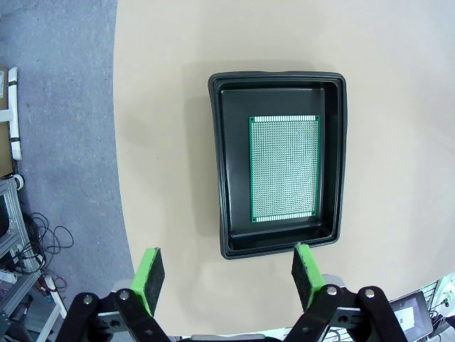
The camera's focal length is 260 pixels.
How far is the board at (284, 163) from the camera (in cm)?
30.0
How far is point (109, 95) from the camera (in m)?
1.025
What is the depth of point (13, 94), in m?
0.917
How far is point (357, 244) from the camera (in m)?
0.325
